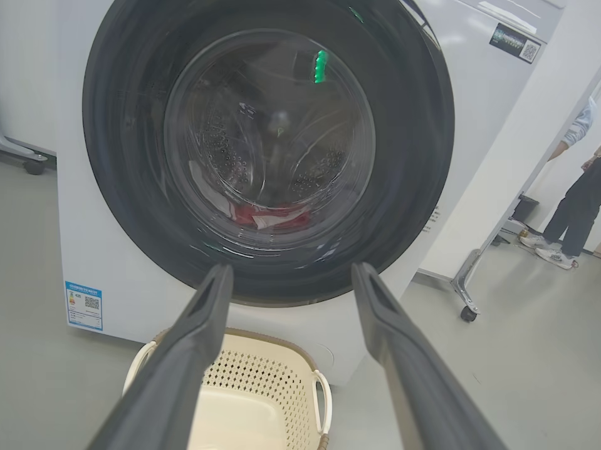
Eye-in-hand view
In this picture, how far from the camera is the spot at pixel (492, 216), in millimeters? about 1071 mm
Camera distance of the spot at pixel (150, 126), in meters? about 0.384 m
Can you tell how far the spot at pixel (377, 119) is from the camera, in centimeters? about 37.7 cm
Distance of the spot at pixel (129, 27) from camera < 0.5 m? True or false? true
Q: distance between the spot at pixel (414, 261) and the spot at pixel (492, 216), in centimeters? about 76.2 cm
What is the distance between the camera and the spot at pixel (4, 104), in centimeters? about 86.1 cm
